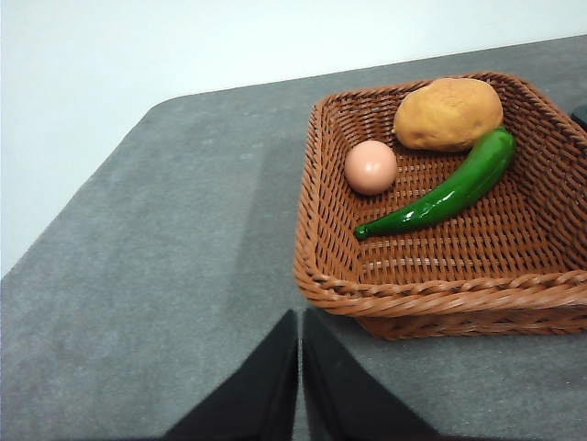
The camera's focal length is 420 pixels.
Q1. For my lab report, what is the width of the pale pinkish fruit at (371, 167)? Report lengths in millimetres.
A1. 40 mm.

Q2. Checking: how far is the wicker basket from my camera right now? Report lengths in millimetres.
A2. 194 mm.

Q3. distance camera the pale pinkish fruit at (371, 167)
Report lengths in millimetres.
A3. 330 mm.

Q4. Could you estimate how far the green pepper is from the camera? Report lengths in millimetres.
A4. 302 mm.

